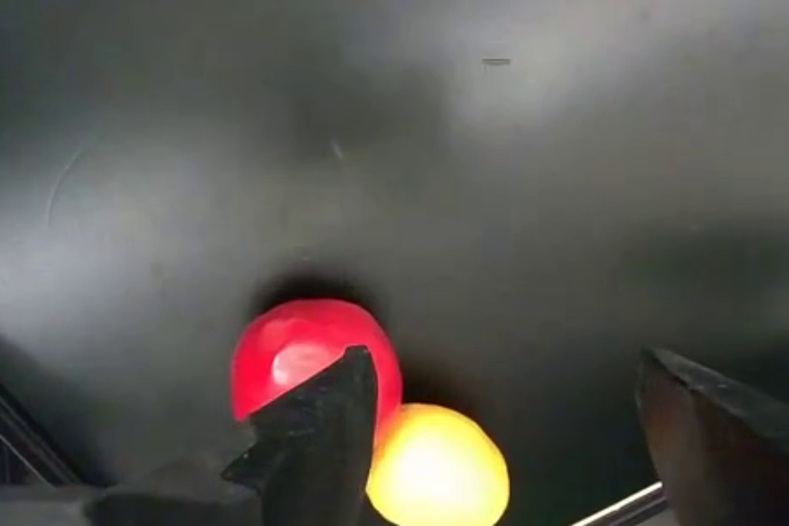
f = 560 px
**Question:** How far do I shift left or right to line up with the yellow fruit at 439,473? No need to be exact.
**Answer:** Left by 0.02 m.

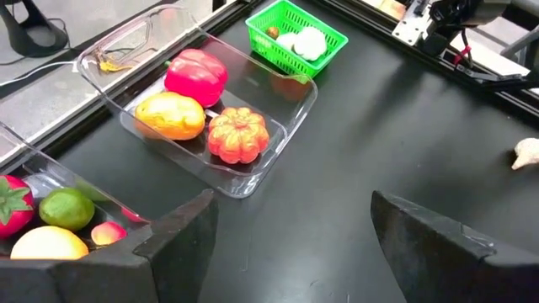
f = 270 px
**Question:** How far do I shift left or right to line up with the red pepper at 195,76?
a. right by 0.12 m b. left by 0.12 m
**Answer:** b

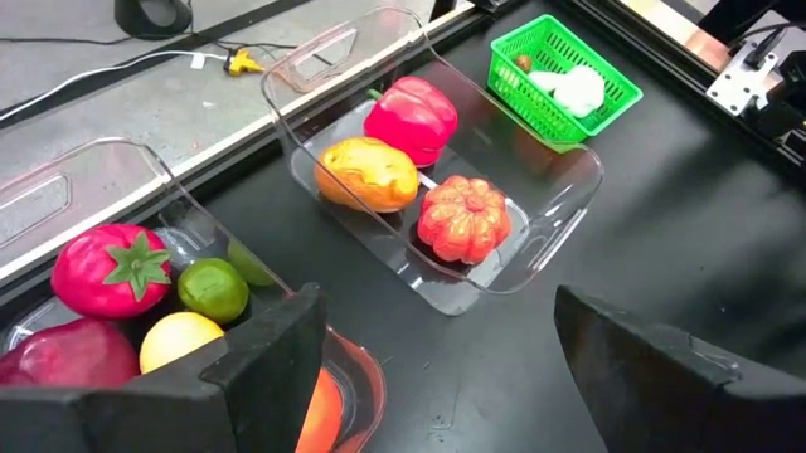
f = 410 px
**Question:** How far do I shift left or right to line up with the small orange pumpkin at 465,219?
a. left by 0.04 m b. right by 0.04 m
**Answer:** b

